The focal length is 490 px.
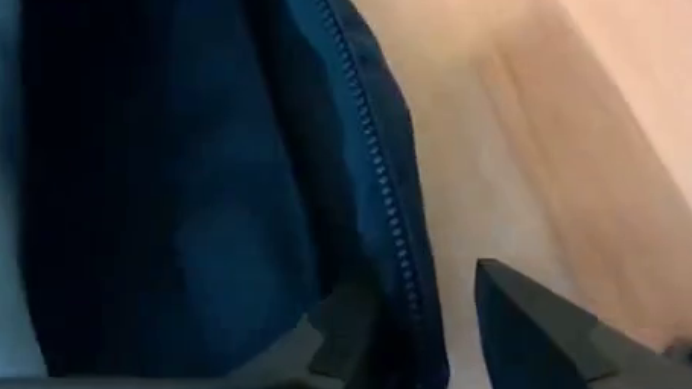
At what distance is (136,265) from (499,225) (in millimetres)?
105

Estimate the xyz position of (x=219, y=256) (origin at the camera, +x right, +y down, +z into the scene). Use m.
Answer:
(-0.035, 0.017, 0.142)

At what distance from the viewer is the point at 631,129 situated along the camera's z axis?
0.354ft

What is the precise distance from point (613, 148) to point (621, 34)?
0.028 meters

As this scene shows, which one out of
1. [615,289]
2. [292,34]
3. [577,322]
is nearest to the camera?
[577,322]

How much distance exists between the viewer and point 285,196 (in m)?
0.135

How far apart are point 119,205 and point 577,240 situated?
0.421 feet

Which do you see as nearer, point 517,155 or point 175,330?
point 517,155

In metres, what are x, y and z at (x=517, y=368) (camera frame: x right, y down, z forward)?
(0.027, 0.028, 0.076)

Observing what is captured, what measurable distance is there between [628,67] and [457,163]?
46 mm

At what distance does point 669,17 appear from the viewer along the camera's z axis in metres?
0.108

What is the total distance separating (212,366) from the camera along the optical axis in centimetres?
13.9

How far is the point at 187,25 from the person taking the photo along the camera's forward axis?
149 millimetres

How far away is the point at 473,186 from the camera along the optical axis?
122 millimetres

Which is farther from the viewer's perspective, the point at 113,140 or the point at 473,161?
the point at 113,140

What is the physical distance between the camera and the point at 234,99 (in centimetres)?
14.3

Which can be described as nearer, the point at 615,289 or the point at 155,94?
the point at 615,289

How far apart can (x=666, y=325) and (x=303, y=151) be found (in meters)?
0.095

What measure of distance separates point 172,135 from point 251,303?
5.5 centimetres

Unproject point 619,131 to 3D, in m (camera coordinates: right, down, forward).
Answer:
(0.063, -0.015, 0.109)

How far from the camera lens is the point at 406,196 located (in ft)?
0.310

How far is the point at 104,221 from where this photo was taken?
0.153m

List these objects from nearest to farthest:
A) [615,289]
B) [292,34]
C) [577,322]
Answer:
1. [577,322]
2. [615,289]
3. [292,34]
